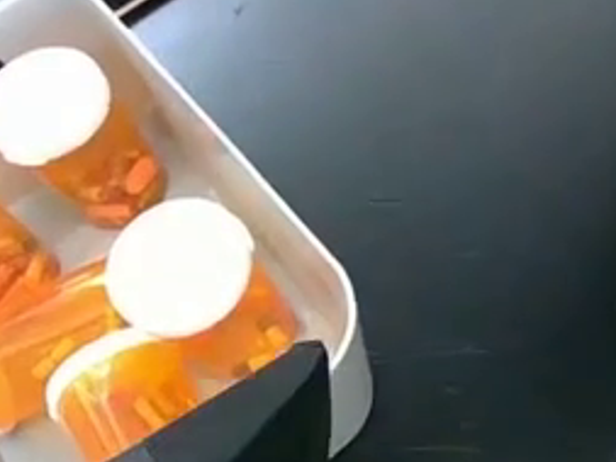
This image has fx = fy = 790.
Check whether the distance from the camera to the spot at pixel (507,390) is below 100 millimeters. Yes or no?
no
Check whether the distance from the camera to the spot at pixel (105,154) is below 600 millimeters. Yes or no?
yes
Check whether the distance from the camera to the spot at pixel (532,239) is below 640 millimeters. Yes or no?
yes
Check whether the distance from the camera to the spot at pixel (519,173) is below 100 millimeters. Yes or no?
no
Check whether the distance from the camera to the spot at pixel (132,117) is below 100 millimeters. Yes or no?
no
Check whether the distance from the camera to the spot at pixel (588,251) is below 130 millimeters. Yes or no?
no
